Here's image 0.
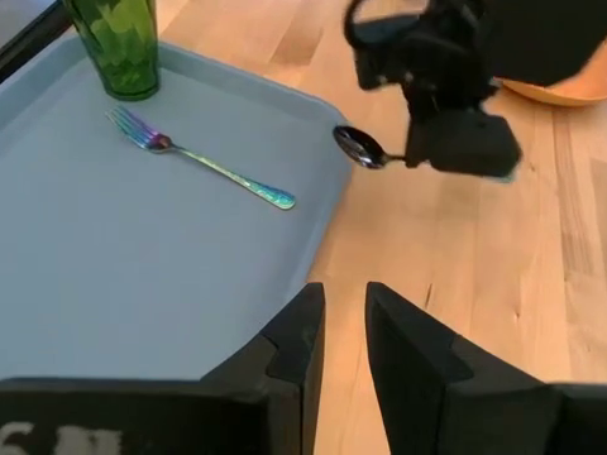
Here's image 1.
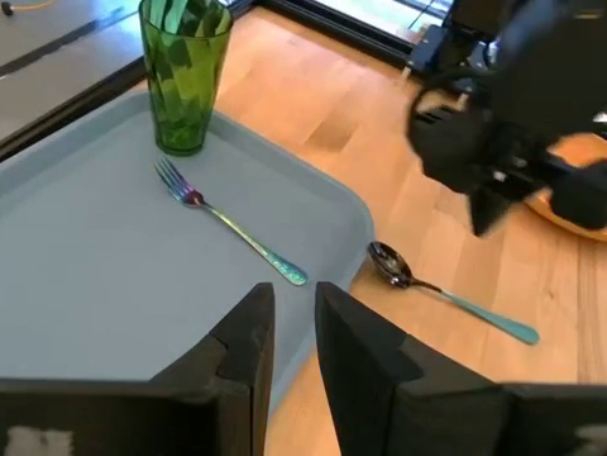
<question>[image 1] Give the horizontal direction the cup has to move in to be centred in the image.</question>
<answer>right</answer>
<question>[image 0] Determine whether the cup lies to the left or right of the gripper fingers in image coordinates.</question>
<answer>left</answer>
